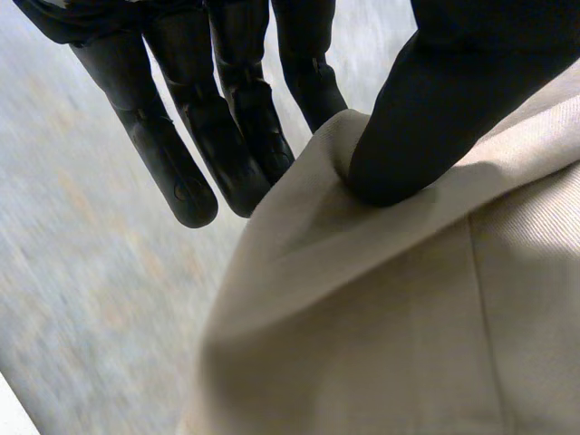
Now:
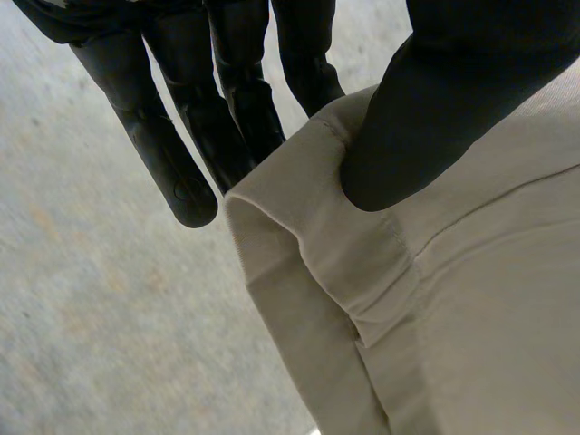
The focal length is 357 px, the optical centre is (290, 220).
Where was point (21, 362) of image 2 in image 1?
[59, 345]
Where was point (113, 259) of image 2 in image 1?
[149, 245]
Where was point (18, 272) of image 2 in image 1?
[57, 255]
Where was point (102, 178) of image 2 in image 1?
[139, 161]
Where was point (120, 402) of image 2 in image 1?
[154, 392]
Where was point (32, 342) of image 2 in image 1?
[69, 326]
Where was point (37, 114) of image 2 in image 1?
[76, 95]
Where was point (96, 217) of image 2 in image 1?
[132, 202]
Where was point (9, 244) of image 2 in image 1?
[48, 227]
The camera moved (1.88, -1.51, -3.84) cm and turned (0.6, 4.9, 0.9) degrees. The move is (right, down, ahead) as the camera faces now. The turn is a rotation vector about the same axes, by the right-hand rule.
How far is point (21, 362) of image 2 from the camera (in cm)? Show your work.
Match in image 1: (59, 345)
Lens distortion: small
With the camera's turn undone = (59, 345) rotated by (-0.6, -4.9, -0.9) degrees = (14, 361)
Disparity in x = 14 - 21 = -7 px, too small to triangulate
Depth by eye ~ 55.8 cm
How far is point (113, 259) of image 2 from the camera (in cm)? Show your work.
Match in image 1: (149, 245)
Lens distortion: small
With the camera's turn undone = (149, 245) rotated by (-0.6, -4.9, -0.9) degrees = (113, 252)
Disparity in y = 252 - 259 = -7 px, too small to triangulate
Depth by eye ~ 59.9 cm
